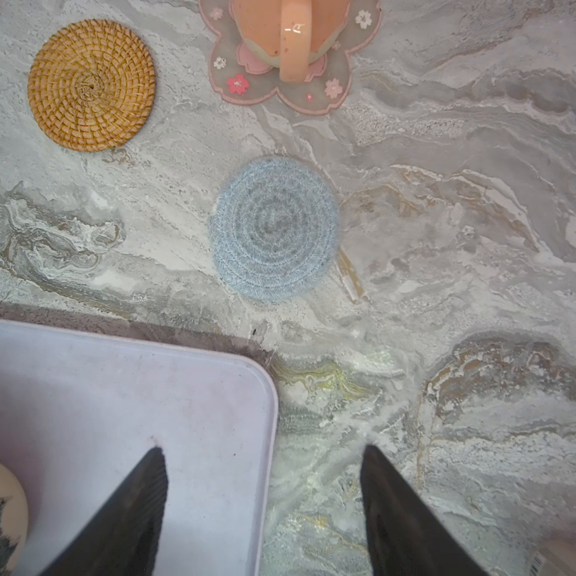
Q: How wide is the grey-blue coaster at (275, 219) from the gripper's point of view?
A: about 101 millimetres
